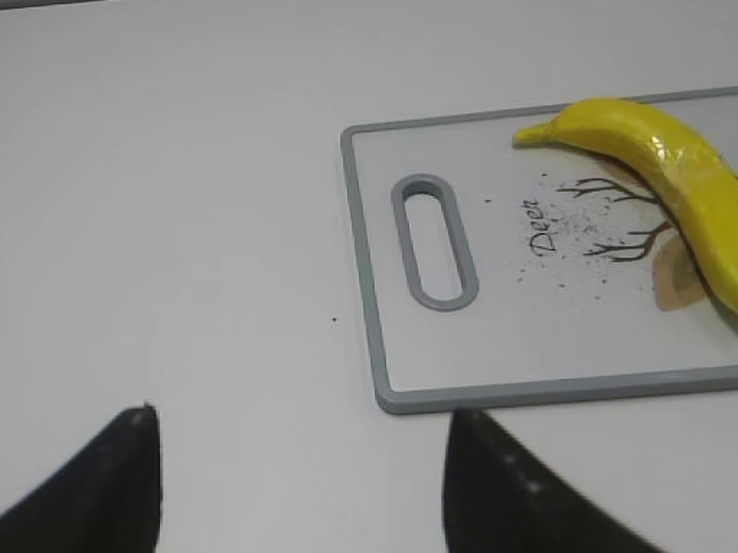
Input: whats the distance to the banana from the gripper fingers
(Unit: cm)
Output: Roughly 38.0 cm.
